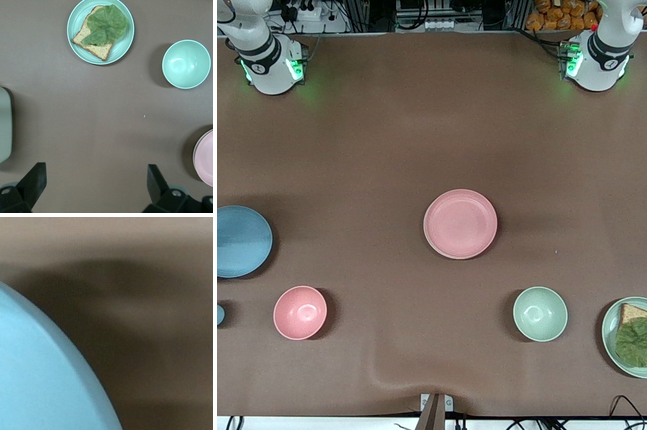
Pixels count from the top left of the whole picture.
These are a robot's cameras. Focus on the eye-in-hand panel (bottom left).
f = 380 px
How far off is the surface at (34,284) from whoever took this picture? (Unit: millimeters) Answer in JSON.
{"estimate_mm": 235}
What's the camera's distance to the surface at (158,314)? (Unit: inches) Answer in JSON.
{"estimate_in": 8.6}
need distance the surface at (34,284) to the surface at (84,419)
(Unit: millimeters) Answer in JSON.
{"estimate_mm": 97}
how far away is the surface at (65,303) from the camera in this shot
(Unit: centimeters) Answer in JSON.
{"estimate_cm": 23.2}
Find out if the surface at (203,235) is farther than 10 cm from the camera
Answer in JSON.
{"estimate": true}
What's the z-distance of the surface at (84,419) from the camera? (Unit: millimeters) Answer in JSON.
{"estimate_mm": 171}
